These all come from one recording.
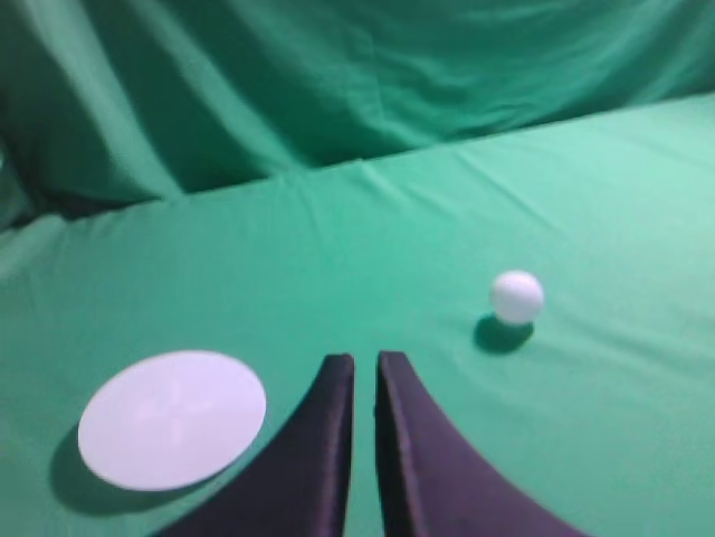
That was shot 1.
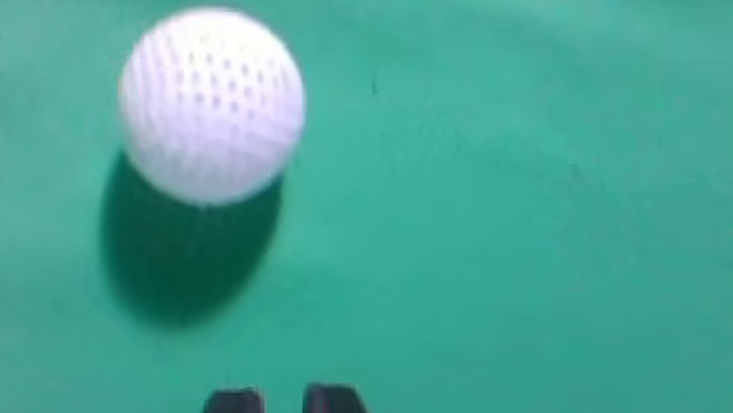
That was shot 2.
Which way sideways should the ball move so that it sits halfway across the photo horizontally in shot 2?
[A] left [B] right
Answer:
B
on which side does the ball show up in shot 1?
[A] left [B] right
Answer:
B
